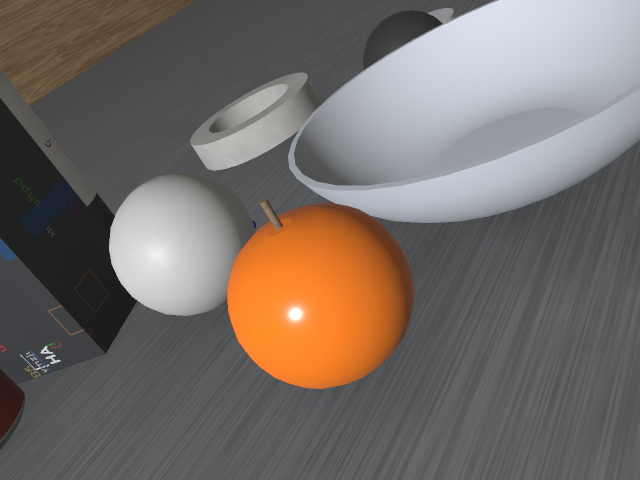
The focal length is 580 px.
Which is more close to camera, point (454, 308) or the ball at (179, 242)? point (454, 308)
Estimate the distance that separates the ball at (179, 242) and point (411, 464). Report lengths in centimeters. 13.1
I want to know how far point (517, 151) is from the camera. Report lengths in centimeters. 16.7
